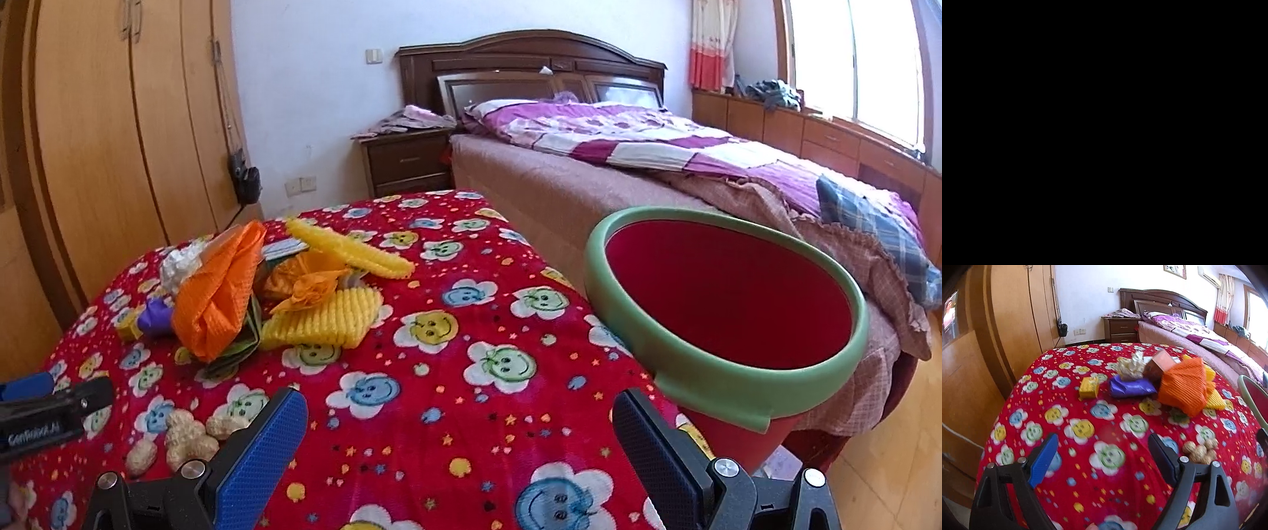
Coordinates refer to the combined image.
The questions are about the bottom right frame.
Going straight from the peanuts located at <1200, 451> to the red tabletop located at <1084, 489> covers 0.138 meters.
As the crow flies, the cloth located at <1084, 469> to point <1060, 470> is 0.028 meters.
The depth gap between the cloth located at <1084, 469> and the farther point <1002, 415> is 0.056 meters.
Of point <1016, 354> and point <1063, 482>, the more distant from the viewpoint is point <1016, 354>.
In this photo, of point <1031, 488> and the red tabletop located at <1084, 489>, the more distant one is the red tabletop located at <1084, 489>.
